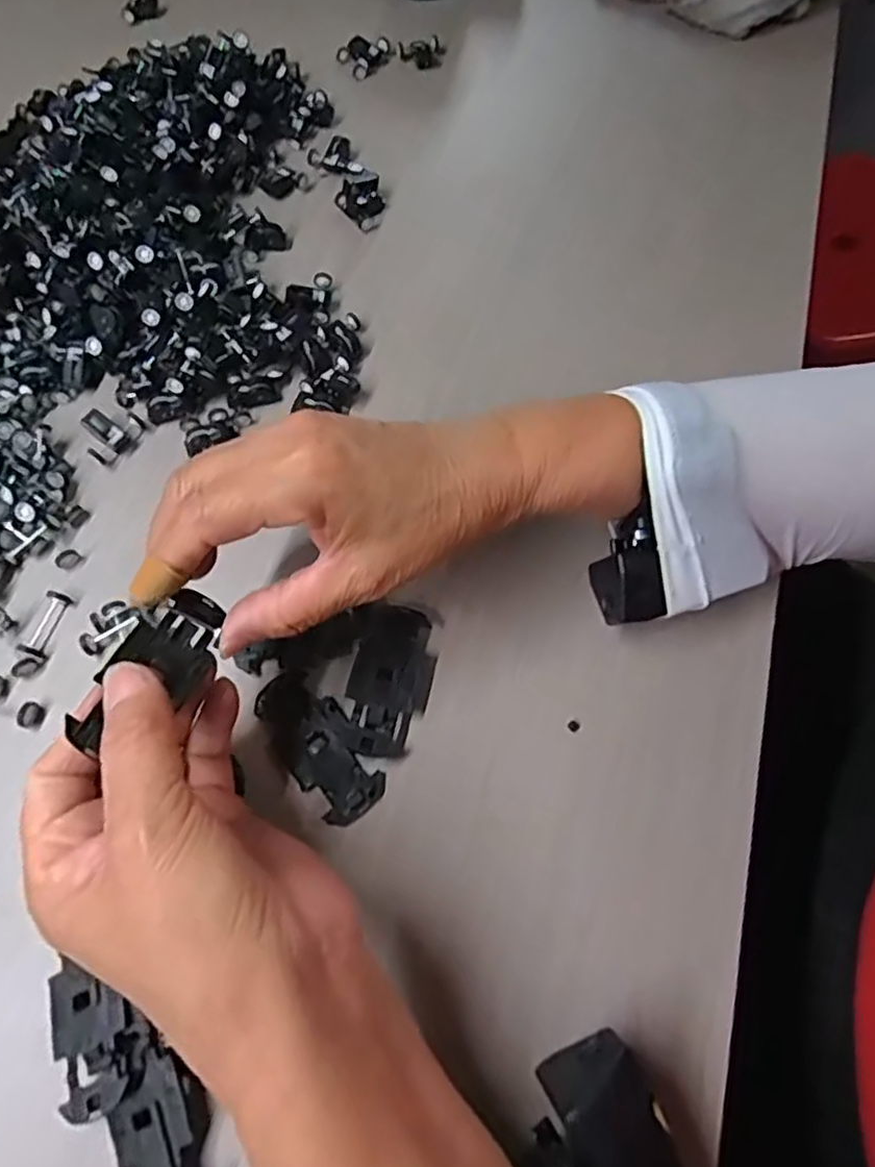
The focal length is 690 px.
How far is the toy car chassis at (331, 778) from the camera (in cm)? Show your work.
Endpoints: (293, 732), (380, 800)
Real size ≈ 4.6 cm
Apparent size = √((380 - 293)² + (800 - 732)²) = 110 px
Distance = focal length × real size / apparent size = 690 × 4.6 / 110 = 28.9 cm
